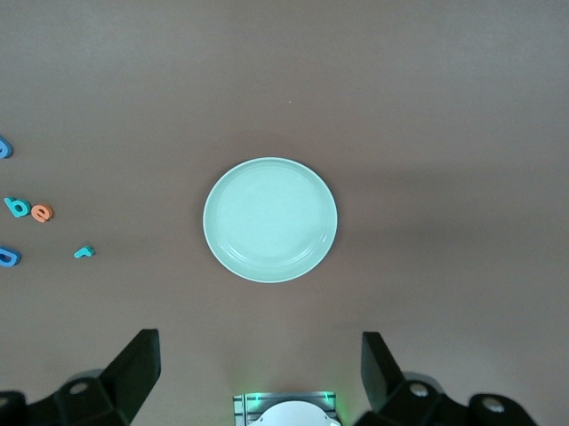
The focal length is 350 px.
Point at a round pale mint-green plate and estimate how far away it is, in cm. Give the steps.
Pixel: (269, 212)
Edges: (204, 220), (336, 220)
Size in the image = 336 - 204 = 132 px
Physical size ≈ 19.7 cm
Depth = focal length * physical size / size in the image = 350 * 19.7 / 132 = 52.2 cm
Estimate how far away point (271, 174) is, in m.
0.505
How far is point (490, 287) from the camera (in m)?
0.594
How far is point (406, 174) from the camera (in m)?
0.520
